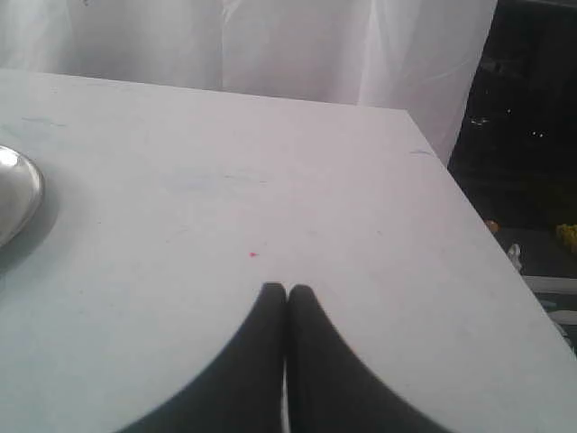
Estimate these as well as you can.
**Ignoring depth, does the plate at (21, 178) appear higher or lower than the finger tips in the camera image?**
higher

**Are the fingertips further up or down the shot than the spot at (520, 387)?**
up

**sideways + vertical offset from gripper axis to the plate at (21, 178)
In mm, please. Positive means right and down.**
(-258, 67)

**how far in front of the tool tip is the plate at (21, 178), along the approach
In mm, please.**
321

